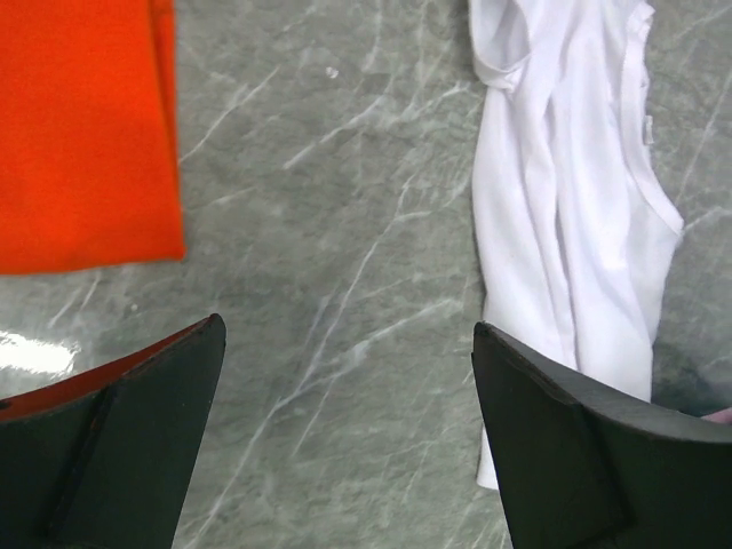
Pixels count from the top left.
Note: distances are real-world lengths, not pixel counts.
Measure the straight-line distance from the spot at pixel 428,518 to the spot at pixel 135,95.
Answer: 13.8 inches
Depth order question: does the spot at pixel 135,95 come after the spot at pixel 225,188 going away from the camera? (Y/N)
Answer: N
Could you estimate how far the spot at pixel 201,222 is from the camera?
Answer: 9.9 inches
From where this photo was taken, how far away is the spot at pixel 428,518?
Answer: 14.0 inches
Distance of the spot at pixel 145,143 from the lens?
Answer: 8.2 inches
